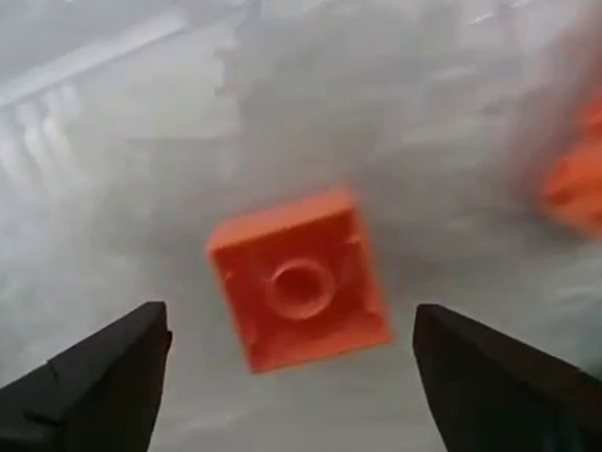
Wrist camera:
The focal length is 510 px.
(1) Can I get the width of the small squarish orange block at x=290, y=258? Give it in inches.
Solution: 1.3 in
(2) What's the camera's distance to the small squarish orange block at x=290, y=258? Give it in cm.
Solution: 10.9 cm
